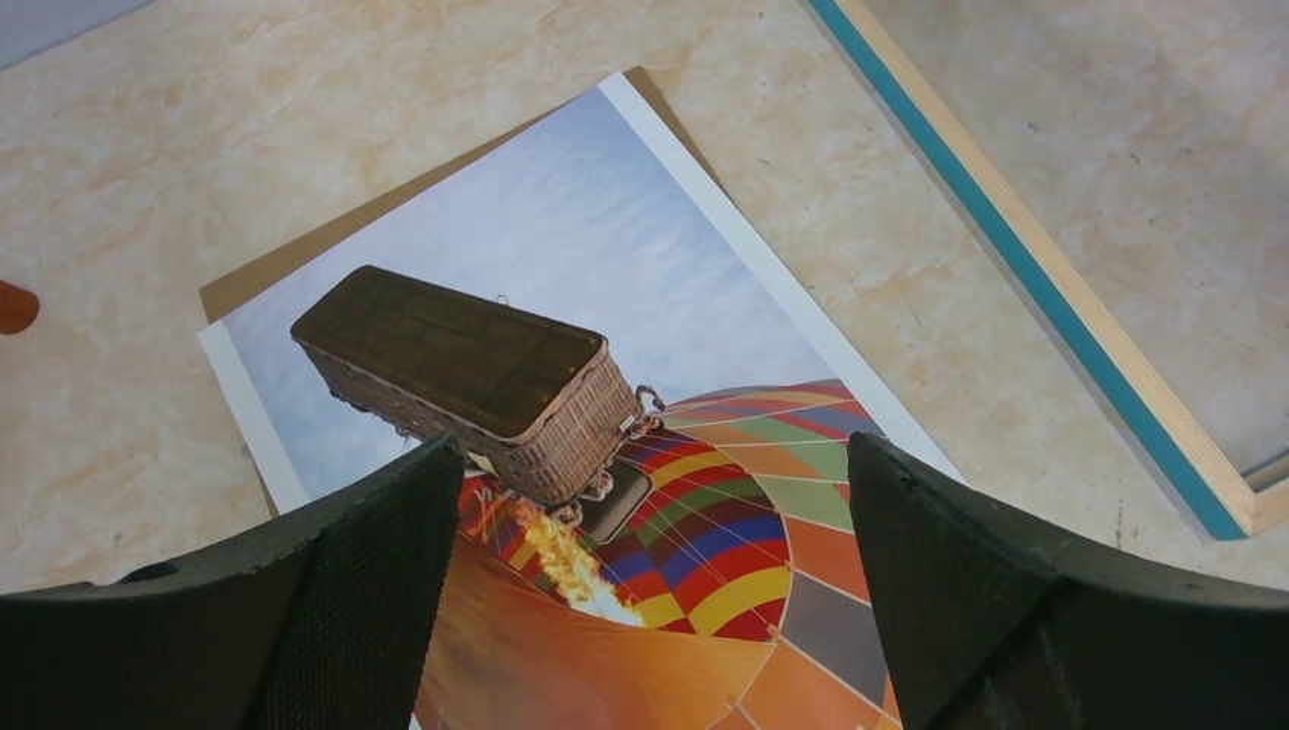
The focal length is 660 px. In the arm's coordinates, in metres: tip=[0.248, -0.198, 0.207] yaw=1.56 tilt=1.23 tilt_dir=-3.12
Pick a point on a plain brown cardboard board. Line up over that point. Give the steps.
Plain brown cardboard board: pixel (253, 286)
Where the gripper would land: (689, 535)
Error right in the image ≈ -0.260 m
Error up in the image ≈ 0.146 m
Image right, in the arm's axes = (cos(yaw), sin(yaw)) = (cos(1.56), sin(1.56)) = (0.011, 1.000)
Image up, in the arm's axes = (-sin(yaw), cos(yaw)) = (-1.000, 0.011)
Move = error right * image right + error up * image up = -0.260 * (0.011, 1.000) + 0.146 * (-1.000, 0.011) = (-0.149, -0.258) m
New position = tip + move = (0.248, -0.198) + (-0.149, -0.258) = (0.099, -0.456) m
Distance to move = sqrt((-0.149)^2 + (-0.258)^2) = 0.298 m
Lined up to begin with (within 0.02 m)? 0.298 >= 0.02, so no
